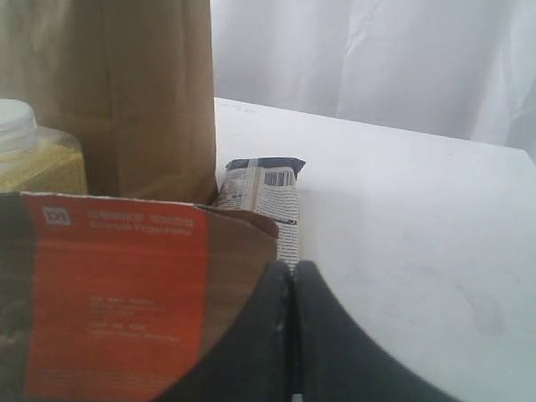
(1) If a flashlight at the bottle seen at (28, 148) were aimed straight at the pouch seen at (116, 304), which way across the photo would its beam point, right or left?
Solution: Right.
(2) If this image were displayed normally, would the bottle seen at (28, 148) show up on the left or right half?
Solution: Left.
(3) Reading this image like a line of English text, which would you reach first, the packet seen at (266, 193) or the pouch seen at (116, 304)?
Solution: The pouch.
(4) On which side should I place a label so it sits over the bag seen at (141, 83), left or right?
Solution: Left.
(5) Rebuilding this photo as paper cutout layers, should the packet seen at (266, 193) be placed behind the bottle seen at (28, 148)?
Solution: Yes.
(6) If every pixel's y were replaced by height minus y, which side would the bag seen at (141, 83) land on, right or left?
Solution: Left.
